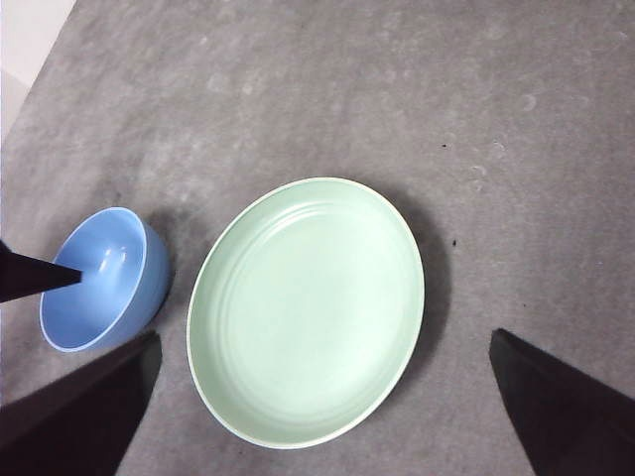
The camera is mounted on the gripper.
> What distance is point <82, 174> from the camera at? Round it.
23 in
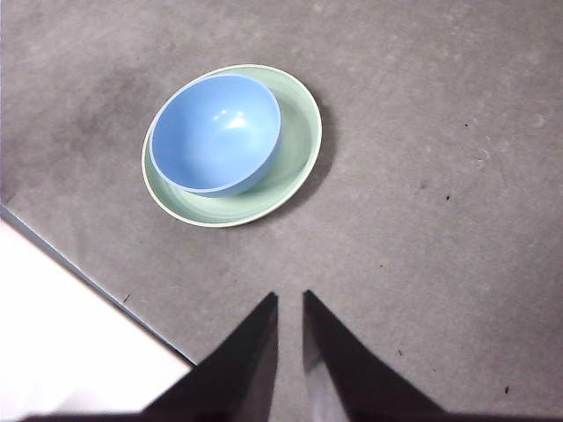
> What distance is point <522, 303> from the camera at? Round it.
13 in
